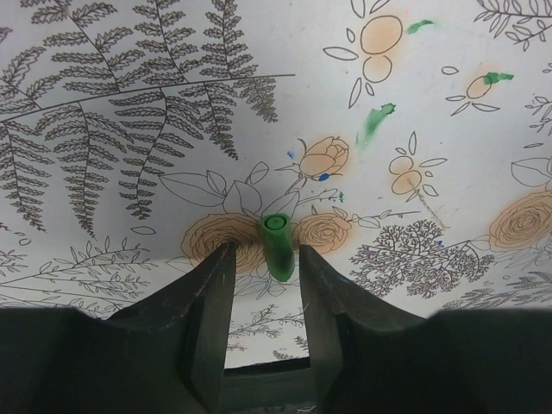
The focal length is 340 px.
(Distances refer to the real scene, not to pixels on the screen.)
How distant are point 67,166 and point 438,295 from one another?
199 millimetres

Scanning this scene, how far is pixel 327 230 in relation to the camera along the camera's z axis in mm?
151

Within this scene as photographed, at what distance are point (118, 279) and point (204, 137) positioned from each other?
3.27 inches

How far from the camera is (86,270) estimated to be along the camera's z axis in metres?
0.147

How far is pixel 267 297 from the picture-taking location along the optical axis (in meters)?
0.177

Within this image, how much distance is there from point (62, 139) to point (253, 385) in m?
0.215

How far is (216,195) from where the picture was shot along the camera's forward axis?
0.427ft

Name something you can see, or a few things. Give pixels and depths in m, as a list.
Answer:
- dark green cap (277,245): 0.142 m

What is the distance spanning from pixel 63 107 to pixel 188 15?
0.047 metres

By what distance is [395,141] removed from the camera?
12.5cm

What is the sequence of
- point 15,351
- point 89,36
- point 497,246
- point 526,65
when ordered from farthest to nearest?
1. point 497,246
2. point 526,65
3. point 89,36
4. point 15,351

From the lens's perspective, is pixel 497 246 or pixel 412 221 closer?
pixel 412 221

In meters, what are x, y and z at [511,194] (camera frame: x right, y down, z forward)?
(0.110, -0.007, 0.151)

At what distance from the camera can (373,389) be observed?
5.1 cm

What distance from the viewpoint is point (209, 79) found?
102 mm

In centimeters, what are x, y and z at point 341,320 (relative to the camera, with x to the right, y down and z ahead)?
(1.4, 2.2, 6.8)

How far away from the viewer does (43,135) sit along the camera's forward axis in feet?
0.348
